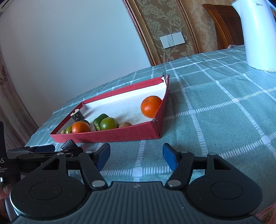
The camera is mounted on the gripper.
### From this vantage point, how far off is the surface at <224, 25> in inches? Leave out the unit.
25.6

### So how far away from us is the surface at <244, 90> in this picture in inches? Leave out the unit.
7.7

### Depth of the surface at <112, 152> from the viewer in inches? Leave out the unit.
8.3

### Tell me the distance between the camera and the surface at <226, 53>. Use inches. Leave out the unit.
17.1

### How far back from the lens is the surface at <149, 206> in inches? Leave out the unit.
1.7

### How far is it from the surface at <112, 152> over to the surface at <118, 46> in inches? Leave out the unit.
32.5

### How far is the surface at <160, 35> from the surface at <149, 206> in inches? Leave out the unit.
36.5

